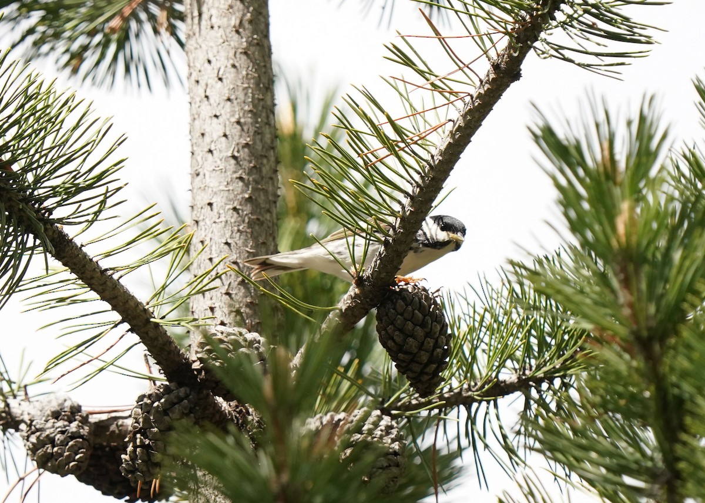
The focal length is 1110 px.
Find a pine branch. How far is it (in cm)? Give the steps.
Pixel: (138, 324)
Opposite edges: (45, 222), (241, 426)
Apparent size = √((241 - 45)² + (426 - 222)²) = 283 px
True size ≈ 16.2 cm
Depth = focal length × true size / apparent size = 1110 × 16.2 / 283 = 63.5 cm
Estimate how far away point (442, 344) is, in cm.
66.2
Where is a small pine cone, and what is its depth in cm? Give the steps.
Pixel: (415, 336)
Opposite edges: (400, 285), (431, 394)
Apparent size = √((431 - 400)² + (394 - 285)²) = 113 px
True size ≈ 6.7 cm
Depth = focal length × true size / apparent size = 1110 × 6.7 / 113 = 65.8 cm
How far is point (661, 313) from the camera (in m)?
0.447
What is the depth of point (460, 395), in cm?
74.5
